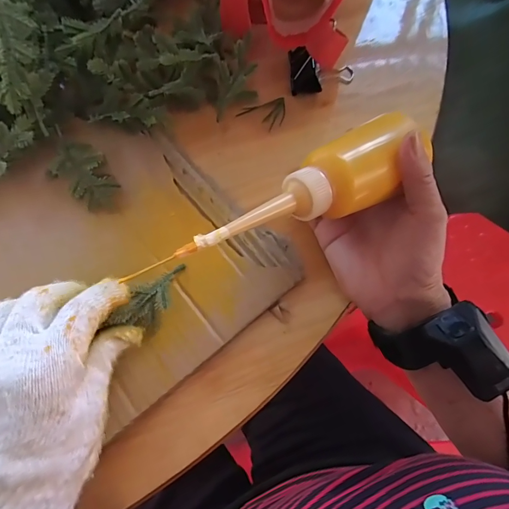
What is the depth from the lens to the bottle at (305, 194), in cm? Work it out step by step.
Opposite edges: (175, 251), (419, 128)
True size across the view ≈ 15.9 cm
Apparent size = √((419 - 175)² + (251 - 128)²) = 273 px
Focal length ≈ 380 px
Depth = focal length · true size / apparent size = 380 · 15.9 / 273 = 22.1 cm
